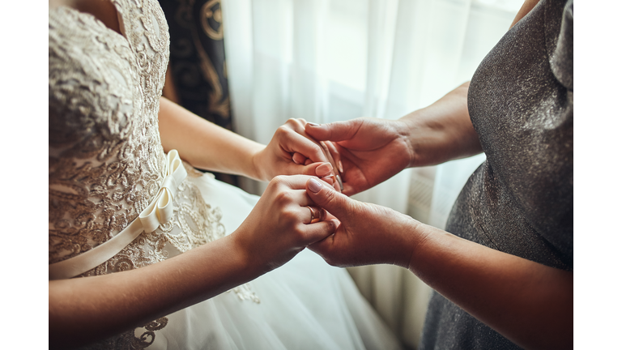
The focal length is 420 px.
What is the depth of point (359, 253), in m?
0.425
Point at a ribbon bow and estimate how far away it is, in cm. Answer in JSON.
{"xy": [164, 194], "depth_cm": 45.6}
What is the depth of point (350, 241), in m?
0.428
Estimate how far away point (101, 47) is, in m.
0.338
